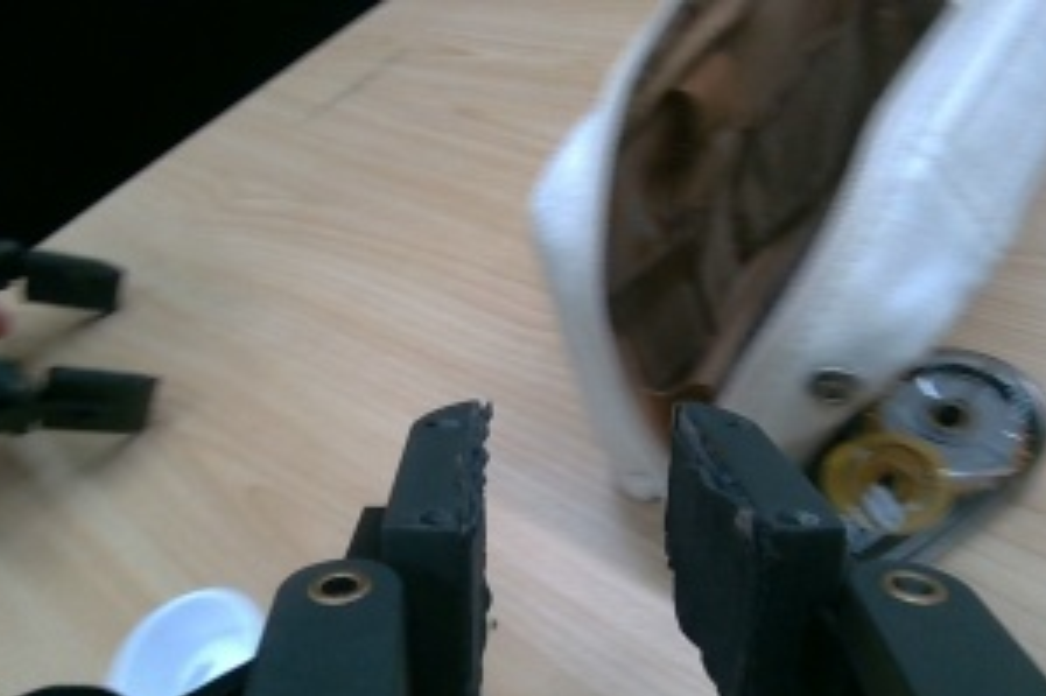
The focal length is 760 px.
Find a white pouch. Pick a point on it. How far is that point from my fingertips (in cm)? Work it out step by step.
Where the fingertips would meet: pixel (575, 477), depth ≈ 11.2 cm
White pouch: pixel (788, 183), depth ≈ 26.0 cm
Ahead = object depth − fingertip depth = 26.0 − 11.2 = 14.8 cm
Right of the fingertips ≈ 8.6 cm
Down from the fingertips ≈ -9.0 cm
Total distance = √(ahead² + right² + down²) = √(14.8² + 8.6² + (-9.0)²) = 19.3 cm
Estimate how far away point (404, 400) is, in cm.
27.8
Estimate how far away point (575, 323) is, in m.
0.182
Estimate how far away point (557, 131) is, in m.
0.369
